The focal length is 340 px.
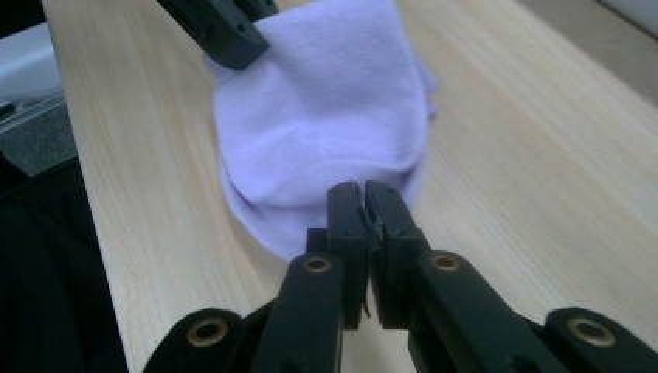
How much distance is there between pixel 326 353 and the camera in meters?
0.046

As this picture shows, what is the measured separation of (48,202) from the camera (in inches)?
12.29

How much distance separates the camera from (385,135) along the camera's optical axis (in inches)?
4.45

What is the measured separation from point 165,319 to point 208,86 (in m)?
0.113

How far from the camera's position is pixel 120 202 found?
153mm

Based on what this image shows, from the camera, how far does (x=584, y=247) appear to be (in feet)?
0.408

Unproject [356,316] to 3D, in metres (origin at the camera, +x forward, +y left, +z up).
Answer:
(0.073, -0.006, -0.028)

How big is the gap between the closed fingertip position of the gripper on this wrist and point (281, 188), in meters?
0.025

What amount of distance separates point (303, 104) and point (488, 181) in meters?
0.081

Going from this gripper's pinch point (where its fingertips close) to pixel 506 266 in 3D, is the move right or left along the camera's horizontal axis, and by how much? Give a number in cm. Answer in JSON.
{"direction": "right", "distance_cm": 5.7}

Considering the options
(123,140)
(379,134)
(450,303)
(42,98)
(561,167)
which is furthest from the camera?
(42,98)

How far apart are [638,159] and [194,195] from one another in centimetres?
18.7

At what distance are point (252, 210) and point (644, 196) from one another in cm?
15.1

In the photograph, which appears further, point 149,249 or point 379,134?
point 149,249

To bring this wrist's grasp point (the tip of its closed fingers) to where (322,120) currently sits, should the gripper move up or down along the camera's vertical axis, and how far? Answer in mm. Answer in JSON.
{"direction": "up", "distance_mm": 31}

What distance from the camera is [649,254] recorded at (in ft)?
0.397

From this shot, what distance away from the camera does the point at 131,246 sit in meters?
0.143

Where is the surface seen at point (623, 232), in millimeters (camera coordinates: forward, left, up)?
(125, -110, -17)

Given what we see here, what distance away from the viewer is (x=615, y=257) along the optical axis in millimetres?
122

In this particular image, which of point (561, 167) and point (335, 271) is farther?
point (561, 167)

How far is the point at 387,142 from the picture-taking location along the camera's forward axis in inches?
4.40

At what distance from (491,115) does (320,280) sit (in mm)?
127

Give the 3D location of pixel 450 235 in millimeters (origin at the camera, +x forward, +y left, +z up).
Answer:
(132, -48, -19)

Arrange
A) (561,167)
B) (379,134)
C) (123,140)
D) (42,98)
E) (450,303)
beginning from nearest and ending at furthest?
(450,303) → (379,134) → (561,167) → (123,140) → (42,98)

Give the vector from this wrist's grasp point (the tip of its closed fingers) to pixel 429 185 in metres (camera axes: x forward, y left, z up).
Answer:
(0.029, -0.033, 0.007)

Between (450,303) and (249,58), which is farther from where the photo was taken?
(249,58)
